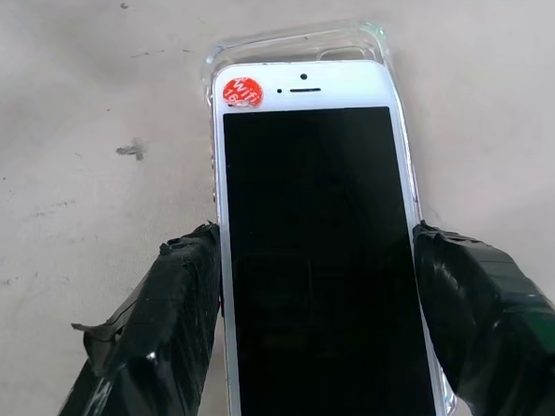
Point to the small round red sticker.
(x=242, y=92)

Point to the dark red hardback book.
no dark red hardback book visible

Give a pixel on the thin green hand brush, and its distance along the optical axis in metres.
not visible

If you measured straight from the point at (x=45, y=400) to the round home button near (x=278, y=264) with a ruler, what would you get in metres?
round home button not visible

